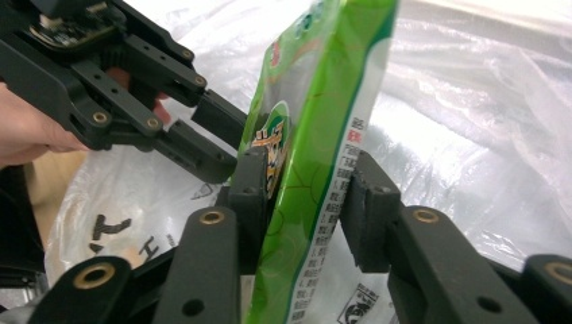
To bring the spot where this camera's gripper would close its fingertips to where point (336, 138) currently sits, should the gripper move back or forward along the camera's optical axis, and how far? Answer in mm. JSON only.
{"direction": "back", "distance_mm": 34}

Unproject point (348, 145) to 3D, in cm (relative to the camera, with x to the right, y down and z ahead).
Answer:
(1.7, -0.4, 8.0)

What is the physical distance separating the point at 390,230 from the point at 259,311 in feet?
0.147

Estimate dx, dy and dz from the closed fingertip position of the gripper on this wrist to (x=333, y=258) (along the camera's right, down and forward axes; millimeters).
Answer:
(17, 45, 42)

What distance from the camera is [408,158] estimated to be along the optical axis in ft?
0.524

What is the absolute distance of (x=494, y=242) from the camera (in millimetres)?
127

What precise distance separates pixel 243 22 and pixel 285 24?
4.8 centimetres

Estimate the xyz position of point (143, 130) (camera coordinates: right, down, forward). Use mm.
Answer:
(-68, -15, 140)

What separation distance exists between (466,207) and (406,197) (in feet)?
0.088

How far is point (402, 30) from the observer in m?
0.189

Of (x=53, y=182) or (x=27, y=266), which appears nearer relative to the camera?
(x=53, y=182)

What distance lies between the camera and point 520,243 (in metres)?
0.123

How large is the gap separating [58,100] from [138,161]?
11.0 cm

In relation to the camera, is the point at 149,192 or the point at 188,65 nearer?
the point at 188,65

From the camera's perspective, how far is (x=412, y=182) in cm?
15.4

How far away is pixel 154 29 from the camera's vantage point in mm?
181

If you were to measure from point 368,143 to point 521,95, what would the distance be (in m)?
0.079

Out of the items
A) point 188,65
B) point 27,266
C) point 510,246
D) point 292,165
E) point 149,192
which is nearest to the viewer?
point 292,165

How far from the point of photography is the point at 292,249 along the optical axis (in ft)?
0.265

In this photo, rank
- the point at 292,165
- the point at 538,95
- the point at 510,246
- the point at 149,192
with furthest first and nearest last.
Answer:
1. the point at 149,192
2. the point at 538,95
3. the point at 510,246
4. the point at 292,165

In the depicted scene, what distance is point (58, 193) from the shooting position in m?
0.303

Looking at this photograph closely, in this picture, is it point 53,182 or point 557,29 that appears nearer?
point 557,29

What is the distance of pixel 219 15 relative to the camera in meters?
0.285

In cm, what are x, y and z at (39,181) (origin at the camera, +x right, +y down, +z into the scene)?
(-27.2, 2.2, 32.3)

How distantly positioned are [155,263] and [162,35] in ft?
0.534

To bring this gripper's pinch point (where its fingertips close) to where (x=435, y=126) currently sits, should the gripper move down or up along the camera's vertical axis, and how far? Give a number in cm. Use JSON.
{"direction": "up", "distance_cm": 2.6}

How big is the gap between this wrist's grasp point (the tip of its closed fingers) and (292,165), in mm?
37
